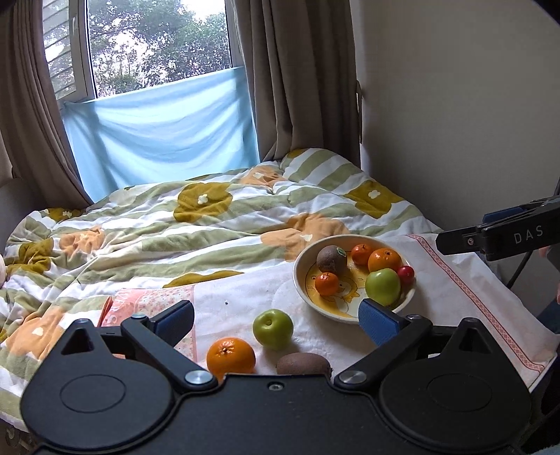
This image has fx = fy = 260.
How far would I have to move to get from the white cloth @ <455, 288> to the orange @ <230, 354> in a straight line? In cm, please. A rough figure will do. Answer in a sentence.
Measured in 3D, the distance from the white cloth @ <455, 288> to the orange @ <230, 354> is 39 cm.

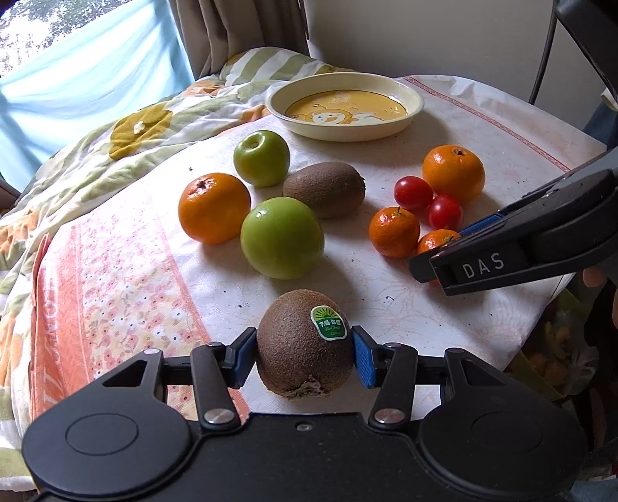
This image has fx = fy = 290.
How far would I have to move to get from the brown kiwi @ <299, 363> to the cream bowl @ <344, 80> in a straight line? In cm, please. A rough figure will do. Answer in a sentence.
Measured in 3D, the distance from the brown kiwi @ <299, 363> to the cream bowl @ <344, 80> is 42 cm.

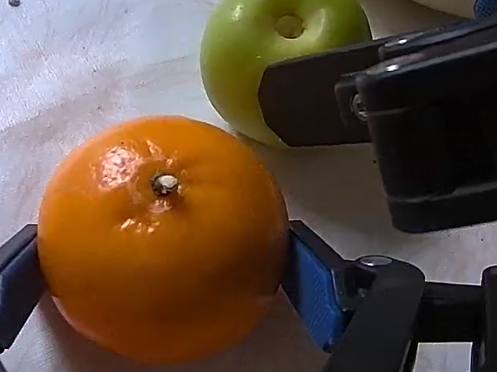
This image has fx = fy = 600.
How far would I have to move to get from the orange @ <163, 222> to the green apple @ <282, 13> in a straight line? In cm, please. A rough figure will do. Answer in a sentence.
Measured in 3D, the distance from the orange @ <163, 222> to the green apple @ <282, 13> is 8 cm.

